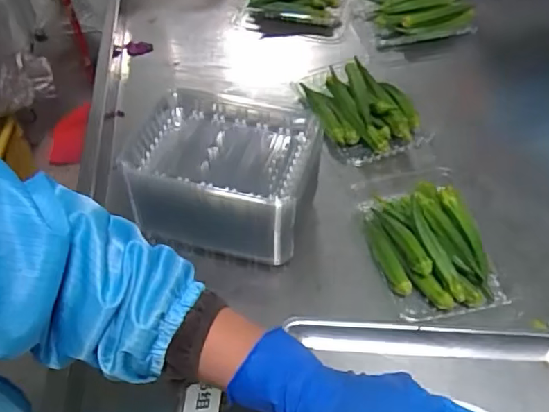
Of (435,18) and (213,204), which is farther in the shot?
(435,18)

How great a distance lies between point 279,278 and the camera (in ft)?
2.112

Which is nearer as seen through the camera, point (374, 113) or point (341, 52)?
point (374, 113)

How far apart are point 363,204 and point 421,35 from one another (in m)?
0.369

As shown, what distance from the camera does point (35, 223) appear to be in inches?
13.06

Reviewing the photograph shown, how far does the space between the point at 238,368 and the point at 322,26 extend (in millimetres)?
719

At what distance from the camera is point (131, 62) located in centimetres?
93.1

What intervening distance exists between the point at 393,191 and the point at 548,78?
0.584 meters

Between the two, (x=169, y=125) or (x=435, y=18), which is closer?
(x=169, y=125)

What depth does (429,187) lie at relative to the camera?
2.257ft

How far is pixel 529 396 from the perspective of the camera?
1.449 feet

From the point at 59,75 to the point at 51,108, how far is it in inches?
4.16

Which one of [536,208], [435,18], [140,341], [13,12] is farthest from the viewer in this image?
[13,12]

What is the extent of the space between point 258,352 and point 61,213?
0.162 m

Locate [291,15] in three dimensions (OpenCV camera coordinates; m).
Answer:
(0.029, -0.325, 0.952)

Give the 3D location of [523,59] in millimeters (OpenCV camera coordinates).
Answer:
(474, -278, 1078)

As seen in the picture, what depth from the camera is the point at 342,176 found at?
743 mm

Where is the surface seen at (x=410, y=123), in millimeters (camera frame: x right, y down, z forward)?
(185, -112, 759)

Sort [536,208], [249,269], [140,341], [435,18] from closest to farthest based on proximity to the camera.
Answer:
[140,341]
[249,269]
[536,208]
[435,18]

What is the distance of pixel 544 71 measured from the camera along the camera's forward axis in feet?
3.569

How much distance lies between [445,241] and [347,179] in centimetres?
16.7

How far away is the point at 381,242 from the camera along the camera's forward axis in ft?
2.132

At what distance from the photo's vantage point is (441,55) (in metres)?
0.912
